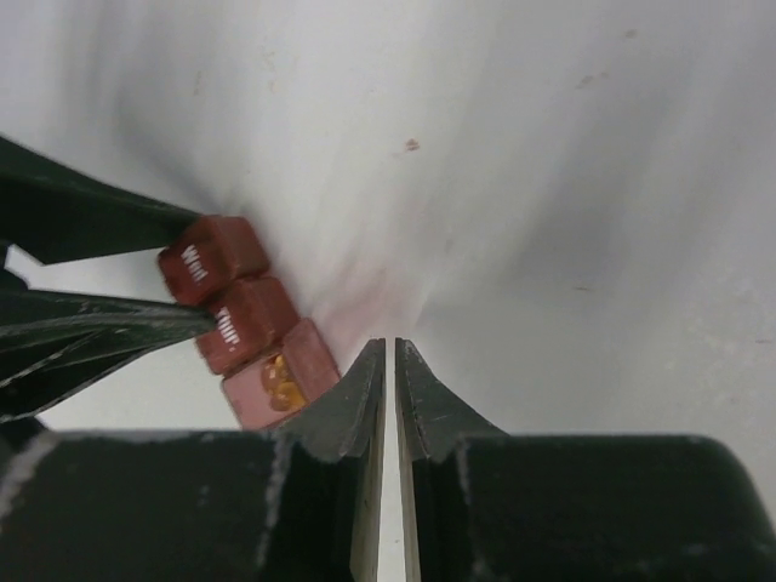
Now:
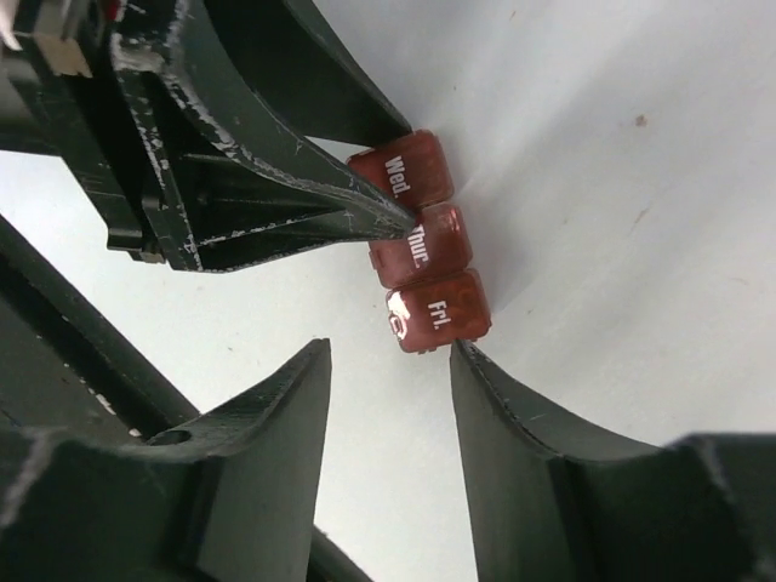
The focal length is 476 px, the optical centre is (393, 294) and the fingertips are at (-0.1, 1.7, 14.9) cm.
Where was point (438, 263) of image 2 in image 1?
[249, 342]
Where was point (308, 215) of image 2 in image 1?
[72, 345]
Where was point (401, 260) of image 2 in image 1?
[218, 345]
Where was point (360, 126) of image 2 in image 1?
[154, 230]
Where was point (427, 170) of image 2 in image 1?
[216, 252]
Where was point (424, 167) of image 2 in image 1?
[213, 250]
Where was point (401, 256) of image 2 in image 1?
[217, 341]
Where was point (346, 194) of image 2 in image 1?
[75, 321]
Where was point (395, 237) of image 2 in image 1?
[198, 331]
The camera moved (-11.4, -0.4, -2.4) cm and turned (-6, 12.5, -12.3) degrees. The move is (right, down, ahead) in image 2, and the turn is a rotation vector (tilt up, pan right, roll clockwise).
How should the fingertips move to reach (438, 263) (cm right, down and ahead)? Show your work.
Same point in image 1: (249, 342)
Lens distortion: small
With the camera's turn undone = (249, 342) rotated by (6, -12.5, 12.3) degrees = (124, 248)
Shift in x = 124 - 438 = -314 px
Pixels from centre = 124 - 393 = -269 px
Depth = (focal length · move right - pixels from centre · move ahead) / shift = (476 · (-11.4) - (-269) · (-2.4)) / (-314) = (-5426.4 - 645.6) / (-314) = -6072 / (-314) = 19.3 cm
Right of the camera = (x - centre x) · depth / focal length = (438 - 393) · 19.3 / 476 = 1.8 cm
Down from the camera = (y - centre y) · depth / focal length = (263 - 294) · 19.3 / 476 = -1.3 cm
From the fingertips = (right, down, depth) - fingertips = (1.8, -1.3, 19.3) - (-0.1, 1.7, 14.9) = (1.9, -3.0, 4.4) cm
Would the fingertips close on that exact spot? no
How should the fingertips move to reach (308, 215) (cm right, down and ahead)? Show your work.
Same point in image 1: (72, 345)
Lens distortion: small
With the camera's turn undone = (72, 345) rotated by (6, -12.5, 12.3) degrees = (-108, 204)
Shift in x = -108 - 308 = -416 px
Pixels from centre = -108 - 393 = -501 px
Depth = (focal length · move right - pixels from centre · move ahead) / shift = (476 · (-11.4) - (-501) · (-2.4)) / (-416) = (-5426.4 - 1202.4) / (-416) = -6628.8 / (-416) = 15.9 cm
Right of the camera = (x - centre x) · depth / focal length = (308 - 393) · 15.9 / 476 = -2.8 cm
Down from the camera = (y - centre y) · depth / focal length = (215 - 294) · 15.9 / 476 = -2.6 cm
From the fingertips = (right, down, depth) - fingertips = (-2.8, -2.6, 15.9) - (-0.1, 1.7, 14.9) = (-2.7, -4.3, 1.0) cm
Would the fingertips close on that exact spot? no
